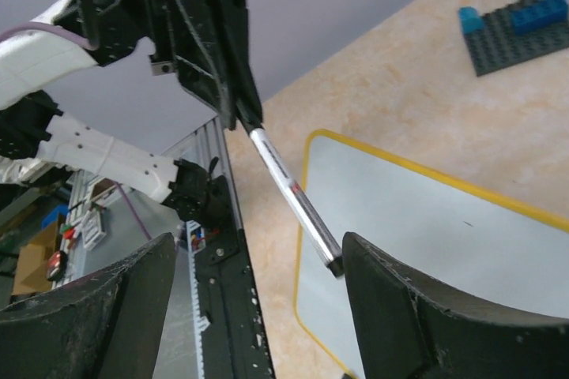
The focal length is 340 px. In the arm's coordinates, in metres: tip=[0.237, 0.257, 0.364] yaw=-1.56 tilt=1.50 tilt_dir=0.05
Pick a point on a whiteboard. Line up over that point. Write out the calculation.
Whiteboard: at (502, 256)
Going straight down, the gripper lands at: (413, 360)
Offset right in the image: about 0.101 m
Offset up in the image: about 0.025 m
Image right, in the arm's axes = (cos(yaw), sin(yaw)) = (cos(-1.56), sin(-1.56)) = (0.011, -1.000)
Image up, in the arm's axes = (-sin(yaw), cos(yaw)) = (1.000, 0.011)
Move = offset right * image right + offset up * image up = 0.101 * (0.011, -1.000) + 0.025 * (1.000, 0.011) = (0.026, -0.101) m
Target = tip + move = (0.237, 0.257) + (0.026, -0.101) = (0.263, 0.156) m
Distance to move = sqrt(0.026^2 + (-0.101)^2) = 0.104 m
Already lined up (within 0.02 m)? 0.104 >= 0.02, so no
